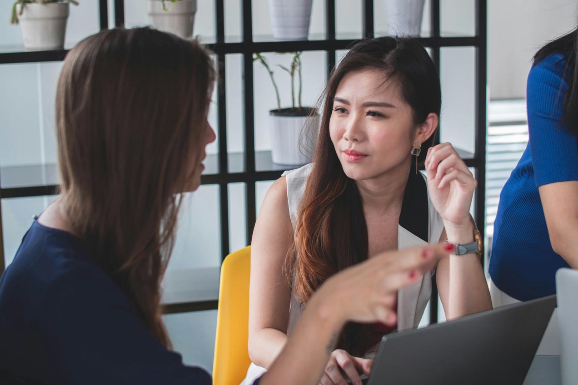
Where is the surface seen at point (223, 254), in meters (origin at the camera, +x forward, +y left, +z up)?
(2.38, 0.24, -0.22)

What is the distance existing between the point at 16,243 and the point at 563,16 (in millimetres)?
2619

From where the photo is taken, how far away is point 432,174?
5.01 ft

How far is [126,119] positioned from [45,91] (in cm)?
175

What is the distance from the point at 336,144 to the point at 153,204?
27.5 inches

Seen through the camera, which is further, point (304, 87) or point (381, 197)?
point (304, 87)

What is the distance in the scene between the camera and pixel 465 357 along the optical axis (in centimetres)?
98

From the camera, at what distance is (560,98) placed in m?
1.47

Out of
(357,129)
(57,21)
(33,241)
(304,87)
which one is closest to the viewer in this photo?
(33,241)

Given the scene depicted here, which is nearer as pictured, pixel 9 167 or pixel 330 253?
pixel 330 253

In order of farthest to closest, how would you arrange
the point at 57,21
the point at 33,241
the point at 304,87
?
1. the point at 304,87
2. the point at 57,21
3. the point at 33,241

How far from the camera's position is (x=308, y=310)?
0.85 meters

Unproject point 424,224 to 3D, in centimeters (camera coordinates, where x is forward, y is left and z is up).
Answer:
(171, -35, -8)

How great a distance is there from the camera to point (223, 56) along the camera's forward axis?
228 cm

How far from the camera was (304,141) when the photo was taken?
2365mm

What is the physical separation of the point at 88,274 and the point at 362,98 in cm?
88

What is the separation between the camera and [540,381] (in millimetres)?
1203

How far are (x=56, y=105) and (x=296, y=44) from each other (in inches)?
56.3

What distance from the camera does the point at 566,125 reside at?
4.81 ft

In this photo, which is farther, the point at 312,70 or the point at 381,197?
the point at 312,70

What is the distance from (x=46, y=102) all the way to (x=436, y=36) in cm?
149

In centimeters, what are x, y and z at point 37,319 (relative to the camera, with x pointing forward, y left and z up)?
(88, 34, -17)

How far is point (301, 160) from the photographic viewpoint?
2400 millimetres
